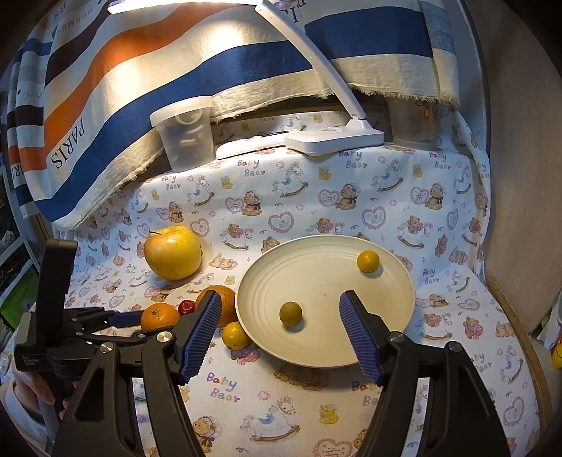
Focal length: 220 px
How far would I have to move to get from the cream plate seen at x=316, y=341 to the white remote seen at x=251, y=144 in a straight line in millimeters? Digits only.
279
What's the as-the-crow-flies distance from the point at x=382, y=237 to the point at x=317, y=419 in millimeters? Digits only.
244
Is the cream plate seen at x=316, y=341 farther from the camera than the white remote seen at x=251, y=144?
No
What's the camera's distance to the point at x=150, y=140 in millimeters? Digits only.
282
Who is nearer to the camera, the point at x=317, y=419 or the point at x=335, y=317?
point at x=317, y=419
